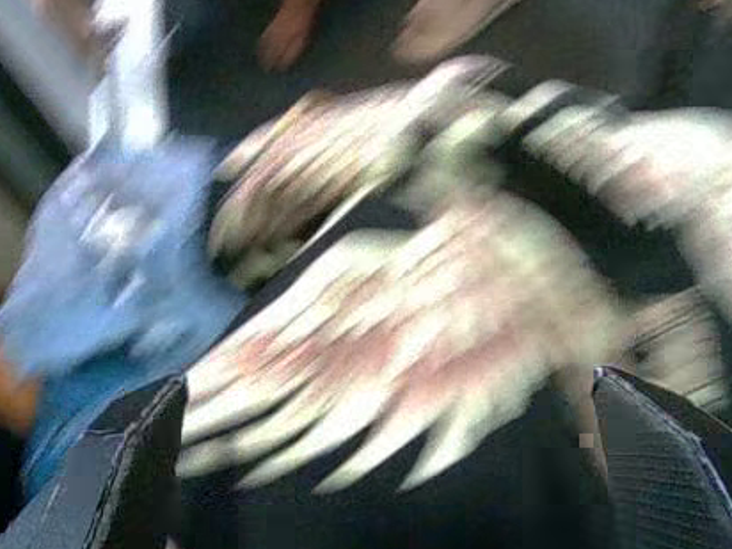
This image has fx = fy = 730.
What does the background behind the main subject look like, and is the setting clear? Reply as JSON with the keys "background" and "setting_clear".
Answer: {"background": "mostly dark and blurry", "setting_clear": false}
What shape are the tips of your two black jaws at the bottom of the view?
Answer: They taper upward to narrow, fairly pointed tips.
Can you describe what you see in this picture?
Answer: It is a motion-blurred close view of pale hands with fingers spread in front of two black gripper jaws, with a blurry light-blue object on the left and a dark background.
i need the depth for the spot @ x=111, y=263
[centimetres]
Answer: ~30.3 cm.
